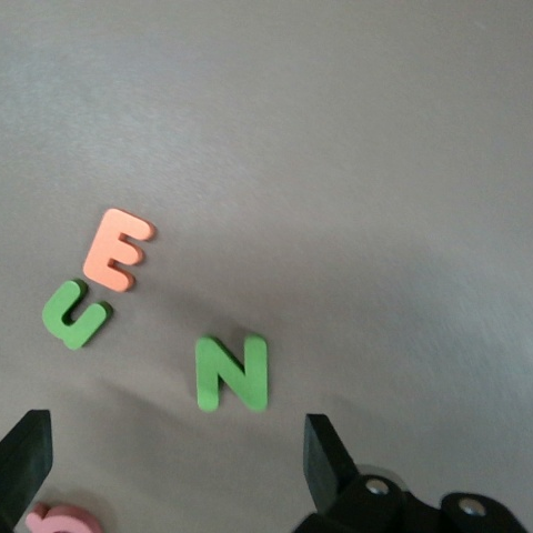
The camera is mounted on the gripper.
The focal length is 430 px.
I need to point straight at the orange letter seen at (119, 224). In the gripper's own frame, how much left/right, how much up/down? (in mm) 25 millimetres left; 80 millimetres up
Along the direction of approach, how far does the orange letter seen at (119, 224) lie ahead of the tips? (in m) 0.017 metres
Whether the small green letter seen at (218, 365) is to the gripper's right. yes
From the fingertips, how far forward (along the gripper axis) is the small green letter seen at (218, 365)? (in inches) 0.6 inches
